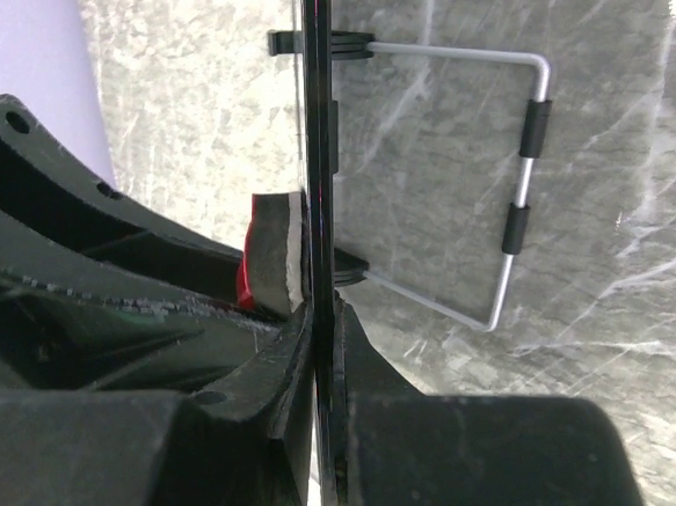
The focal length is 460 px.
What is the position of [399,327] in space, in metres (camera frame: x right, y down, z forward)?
(0.045, 0.054, 0.331)

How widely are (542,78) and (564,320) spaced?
0.124m

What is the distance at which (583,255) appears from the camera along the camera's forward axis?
0.220 m

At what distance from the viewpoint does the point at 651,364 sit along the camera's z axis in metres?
0.216

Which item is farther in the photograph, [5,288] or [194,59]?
[194,59]

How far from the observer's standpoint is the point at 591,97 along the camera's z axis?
0.195 meters

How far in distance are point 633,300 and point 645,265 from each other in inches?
0.74

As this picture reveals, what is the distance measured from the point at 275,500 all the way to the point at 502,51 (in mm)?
216

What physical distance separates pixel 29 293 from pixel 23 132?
2.29 inches

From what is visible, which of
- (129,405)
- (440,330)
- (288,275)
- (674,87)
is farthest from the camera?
(440,330)

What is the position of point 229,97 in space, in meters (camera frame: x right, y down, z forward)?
(-0.090, -0.129, 0.378)

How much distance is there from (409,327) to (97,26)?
1.546ft

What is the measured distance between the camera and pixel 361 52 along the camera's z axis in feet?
0.873

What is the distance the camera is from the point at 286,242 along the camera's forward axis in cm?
13.5

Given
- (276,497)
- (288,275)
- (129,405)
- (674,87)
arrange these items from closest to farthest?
(129,405), (276,497), (288,275), (674,87)

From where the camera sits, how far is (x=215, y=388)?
0.079m

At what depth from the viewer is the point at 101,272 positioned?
12.9 cm

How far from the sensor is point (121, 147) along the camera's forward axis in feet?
1.874

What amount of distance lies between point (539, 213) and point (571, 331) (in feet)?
0.218

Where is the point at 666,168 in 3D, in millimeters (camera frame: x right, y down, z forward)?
(136, -35, 185)

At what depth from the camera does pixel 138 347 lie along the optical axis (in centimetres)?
14.2

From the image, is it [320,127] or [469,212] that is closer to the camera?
[320,127]

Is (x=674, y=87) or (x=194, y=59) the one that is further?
(x=194, y=59)
